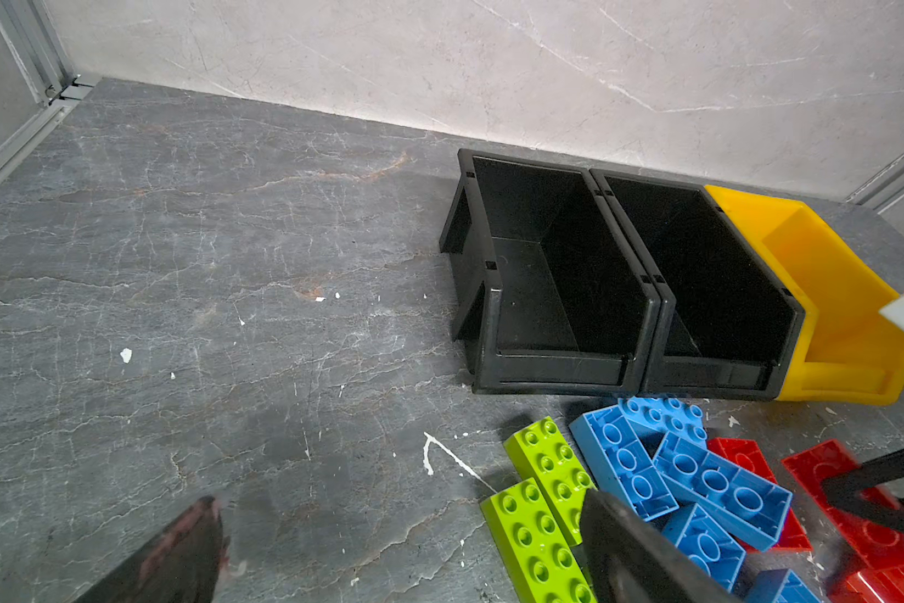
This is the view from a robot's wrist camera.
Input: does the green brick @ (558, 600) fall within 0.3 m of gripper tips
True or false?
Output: True
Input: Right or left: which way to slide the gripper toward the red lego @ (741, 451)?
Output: The side of the gripper that the red lego @ (741, 451) is on is the right.
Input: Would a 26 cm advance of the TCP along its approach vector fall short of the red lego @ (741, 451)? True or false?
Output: False
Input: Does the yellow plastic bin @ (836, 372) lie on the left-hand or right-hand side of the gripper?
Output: The yellow plastic bin @ (836, 372) is positioned to the gripper's right.
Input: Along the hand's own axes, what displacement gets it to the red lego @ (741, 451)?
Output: Measured from the fingertips in the gripper's own frame, the red lego @ (741, 451) lies 246 mm right, 115 mm down and 133 mm forward.
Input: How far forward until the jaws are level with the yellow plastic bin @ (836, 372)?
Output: Depth-wise, along the approach, the yellow plastic bin @ (836, 372) lies in front of the fingers by 182 mm.
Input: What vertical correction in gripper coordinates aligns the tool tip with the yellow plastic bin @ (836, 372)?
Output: For the arm to point straight at the yellow plastic bin @ (836, 372), its up/down shift in the gripper's own frame is 85 mm down.
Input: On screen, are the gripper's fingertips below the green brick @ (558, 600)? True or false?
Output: False.
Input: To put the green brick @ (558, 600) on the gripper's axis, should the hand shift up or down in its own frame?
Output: To aim directly at the green brick @ (558, 600), the end effector must shift, in its own frame, down.
